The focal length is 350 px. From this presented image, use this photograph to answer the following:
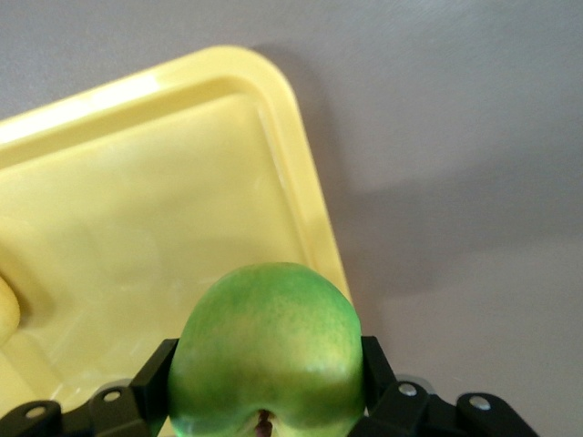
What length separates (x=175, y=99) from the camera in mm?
195

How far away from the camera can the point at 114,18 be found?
0.650ft

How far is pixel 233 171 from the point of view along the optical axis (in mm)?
225

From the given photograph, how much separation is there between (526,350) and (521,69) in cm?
20.7

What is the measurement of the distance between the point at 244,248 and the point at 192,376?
13.2 centimetres

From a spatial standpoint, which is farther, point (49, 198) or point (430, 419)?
point (49, 198)

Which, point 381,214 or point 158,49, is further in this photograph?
point 381,214

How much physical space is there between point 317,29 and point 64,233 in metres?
0.221

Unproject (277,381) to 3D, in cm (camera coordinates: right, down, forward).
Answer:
(-0.5, 5.3, 11.5)

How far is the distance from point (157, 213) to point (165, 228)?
12 mm

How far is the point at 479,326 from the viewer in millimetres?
265

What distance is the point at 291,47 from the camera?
198 mm

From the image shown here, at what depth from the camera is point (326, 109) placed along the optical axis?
21.0cm

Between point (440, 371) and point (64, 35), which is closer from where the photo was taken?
point (64, 35)

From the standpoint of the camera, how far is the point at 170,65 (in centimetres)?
17.5

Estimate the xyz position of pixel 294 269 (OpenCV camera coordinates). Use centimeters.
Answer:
(0.0, 2.1, 14.8)

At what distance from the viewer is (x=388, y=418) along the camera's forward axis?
9.4 cm
